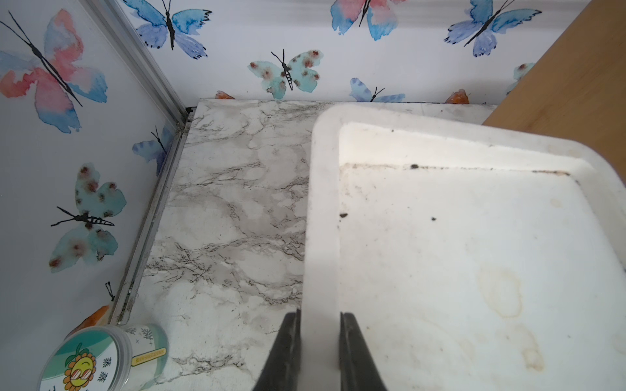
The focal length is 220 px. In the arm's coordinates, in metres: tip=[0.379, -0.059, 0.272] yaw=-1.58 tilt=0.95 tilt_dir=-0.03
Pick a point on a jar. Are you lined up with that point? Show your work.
Jar: at (102, 359)
Where the gripper would land if lowered vertically: (311, 320)
Error right in the picture ≈ -0.223 m
Error up in the picture ≈ -0.033 m
Picture right, in the arm's axes = (cos(yaw), sin(yaw)) = (cos(-1.58), sin(-1.58)) = (-0.009, -1.000)
Picture up, in the arm's axes = (-sin(yaw), cos(yaw)) = (1.000, -0.009)
Move = error right × picture right + error up × picture up = -0.223 × (-0.009, -1.000) + (-0.033) × (1.000, -0.009) = (-0.031, 0.223) m
New position = tip + move = (0.379, -0.059) + (-0.031, 0.223) = (0.348, 0.164) m
Length of the move = √((-0.031)² + 0.223²) = 0.225 m
Lined up (within 0.02 m)? 0.225 ≥ 0.02, so no
